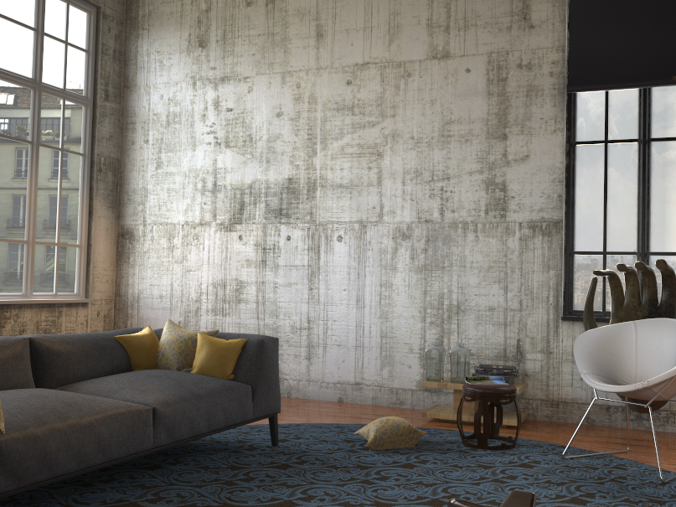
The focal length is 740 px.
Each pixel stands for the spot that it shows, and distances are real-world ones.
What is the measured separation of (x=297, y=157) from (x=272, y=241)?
0.95m

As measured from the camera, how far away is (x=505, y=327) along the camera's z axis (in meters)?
7.03

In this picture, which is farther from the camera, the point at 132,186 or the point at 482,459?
the point at 132,186

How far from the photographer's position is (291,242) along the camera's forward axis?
315 inches

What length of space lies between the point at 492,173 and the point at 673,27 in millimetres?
2033

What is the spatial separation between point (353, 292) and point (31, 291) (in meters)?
3.35

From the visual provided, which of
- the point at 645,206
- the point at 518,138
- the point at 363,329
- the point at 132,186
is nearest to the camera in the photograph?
the point at 645,206

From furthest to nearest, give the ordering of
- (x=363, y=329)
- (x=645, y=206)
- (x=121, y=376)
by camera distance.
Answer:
(x=363, y=329)
(x=645, y=206)
(x=121, y=376)

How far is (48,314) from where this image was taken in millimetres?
7990

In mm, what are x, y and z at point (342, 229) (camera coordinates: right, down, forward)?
(45, -254, 7769)

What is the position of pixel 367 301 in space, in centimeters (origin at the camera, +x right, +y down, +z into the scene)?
(30, 49, 762)

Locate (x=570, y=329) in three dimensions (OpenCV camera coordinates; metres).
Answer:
(2.14, 0.70, 6.79)

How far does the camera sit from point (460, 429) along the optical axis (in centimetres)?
583

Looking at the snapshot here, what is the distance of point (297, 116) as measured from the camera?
26.4 ft

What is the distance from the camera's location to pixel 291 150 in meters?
8.05

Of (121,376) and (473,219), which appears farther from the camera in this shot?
(473,219)

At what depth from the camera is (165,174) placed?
8.71 meters

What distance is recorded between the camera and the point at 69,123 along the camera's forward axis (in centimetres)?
834

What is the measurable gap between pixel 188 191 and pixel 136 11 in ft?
7.68

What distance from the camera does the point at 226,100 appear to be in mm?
8416

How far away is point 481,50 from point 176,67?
361 centimetres

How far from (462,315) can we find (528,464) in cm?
226

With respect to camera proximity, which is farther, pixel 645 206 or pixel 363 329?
pixel 363 329
